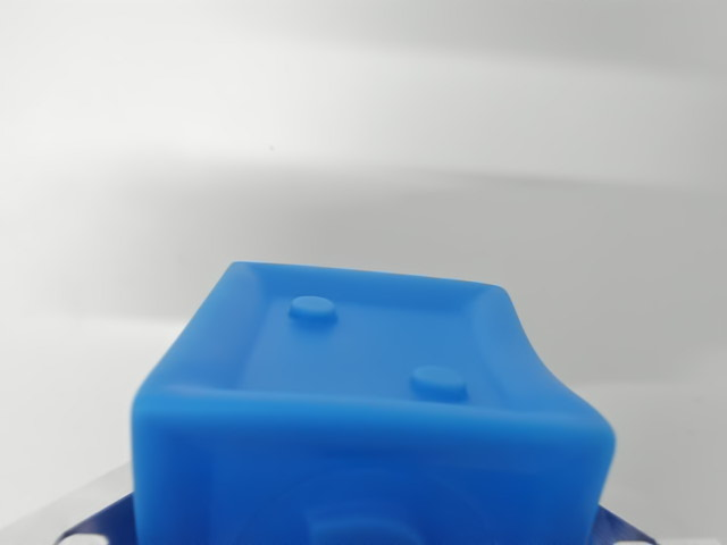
The distance between the camera and point (x=585, y=43) comes out to fourteen centimetres.
The distance between the camera and point (x=316, y=27) comes out to fourteen centimetres.
The estimated depth of point (x=309, y=162) from the camera is fifteen centimetres.
Comparing point (x=249, y=132) and point (x=7, y=457), the more distant object is point (x=7, y=457).
